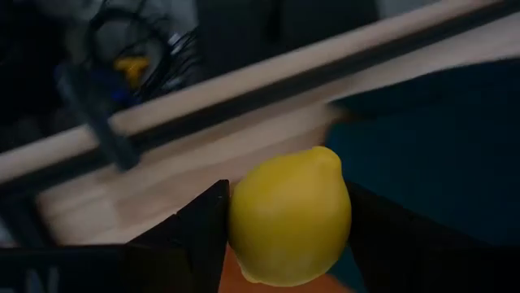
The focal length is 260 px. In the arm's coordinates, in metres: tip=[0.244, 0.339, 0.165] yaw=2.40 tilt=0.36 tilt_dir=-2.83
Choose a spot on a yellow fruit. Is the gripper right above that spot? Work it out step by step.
Yellow fruit: at (289, 207)
Where the gripper would land: (286, 194)
Error right in the image ≈ -0.006 m
Error up in the image ≈ 0.002 m
Image right, in the arm's axes = (cos(yaw), sin(yaw)) = (cos(2.40), sin(2.40)) = (-0.737, 0.675)
Image up, in the arm's axes = (-sin(yaw), cos(yaw)) = (-0.675, -0.737)
Move = error right × image right + error up × image up = -0.006 × (-0.737, 0.675) + 0.002 × (-0.675, -0.737) = (0.003, -0.006) m
Goal = tip + move = (0.244, 0.339) + (0.003, -0.006) = (0.247, 0.333) m
Distance to move = √(0.003² + (-0.006)²) = 0.007 m
Lined up (within 0.02 m)? 0.007 < 0.02, so yes
